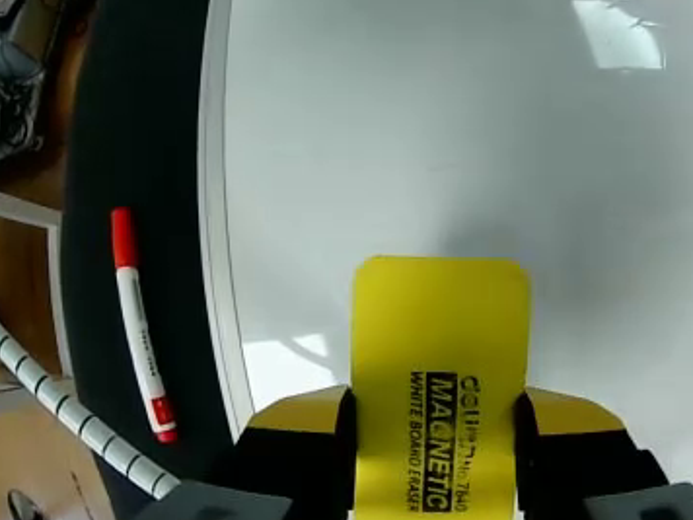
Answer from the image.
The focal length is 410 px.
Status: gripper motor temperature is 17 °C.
**Question:** What is the depth value of the point at (392,74)? (in cm)
**Answer:** 22 centimeters

**Question:** Is the yellow eraser located at (437,411) nearer the camera than the pen located at (139,326) is? True or false?
**Answer:** True

**Question:** For this image, determine the depth of the point at (466,102). (in cm)
**Answer:** 21 centimeters

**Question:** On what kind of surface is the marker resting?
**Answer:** The marker is resting on a plain black surface.

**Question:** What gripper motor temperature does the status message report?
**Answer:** The reported gripper motor temperature is 17 °C.

**Question:** hey which is further back, the point at (141,499) or the point at (692,152)
**Answer:** The point at (141,499)

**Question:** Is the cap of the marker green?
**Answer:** No, it is red.

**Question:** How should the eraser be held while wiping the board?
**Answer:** Grip its sides firmly, felt side down.

